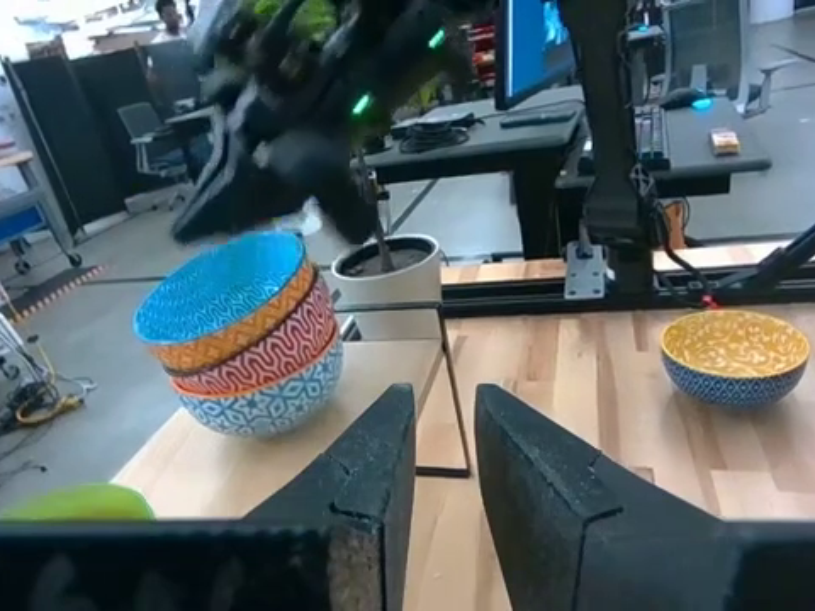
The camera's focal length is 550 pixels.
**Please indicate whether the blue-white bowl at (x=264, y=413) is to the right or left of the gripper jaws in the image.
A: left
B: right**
A: left

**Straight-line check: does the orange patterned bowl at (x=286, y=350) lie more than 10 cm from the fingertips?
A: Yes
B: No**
A: Yes

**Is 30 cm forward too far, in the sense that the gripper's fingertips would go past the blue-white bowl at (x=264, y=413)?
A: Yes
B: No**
A: Yes

